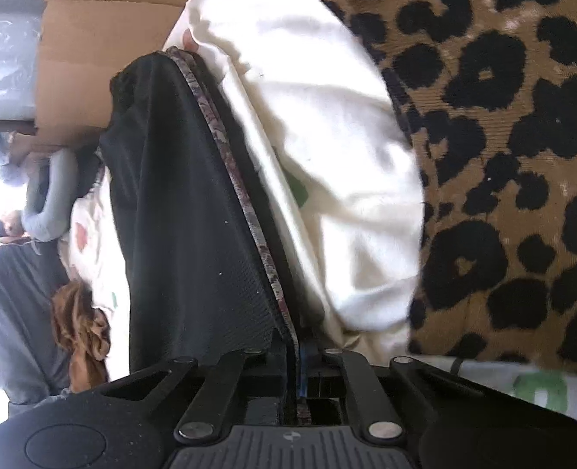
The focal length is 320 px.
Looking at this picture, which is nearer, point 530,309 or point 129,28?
point 530,309

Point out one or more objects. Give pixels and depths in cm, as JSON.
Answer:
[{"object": "brown cardboard sheet", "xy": [94, 54], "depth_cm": 39.9}, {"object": "leopard-print corduroy cloth", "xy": [534, 162], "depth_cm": 7.1}]

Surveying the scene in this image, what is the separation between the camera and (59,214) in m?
0.686

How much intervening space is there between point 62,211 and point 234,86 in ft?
2.403

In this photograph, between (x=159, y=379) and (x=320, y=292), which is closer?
(x=159, y=379)

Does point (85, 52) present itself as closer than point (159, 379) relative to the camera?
No

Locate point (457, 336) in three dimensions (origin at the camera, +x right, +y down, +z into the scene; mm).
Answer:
(48, 28, 79)

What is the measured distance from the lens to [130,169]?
1.139ft

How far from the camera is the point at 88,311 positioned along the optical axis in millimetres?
674

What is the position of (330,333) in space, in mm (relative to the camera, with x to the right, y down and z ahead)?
(18, 43, 134)

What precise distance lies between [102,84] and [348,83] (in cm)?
58.1

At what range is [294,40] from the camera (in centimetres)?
16.5

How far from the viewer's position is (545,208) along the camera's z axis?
70 mm

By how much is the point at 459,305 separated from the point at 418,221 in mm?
43

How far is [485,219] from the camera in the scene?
0.287ft

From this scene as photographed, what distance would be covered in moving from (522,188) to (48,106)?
0.803m

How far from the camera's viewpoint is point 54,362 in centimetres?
73.2

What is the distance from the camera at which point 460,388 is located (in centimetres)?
6.6
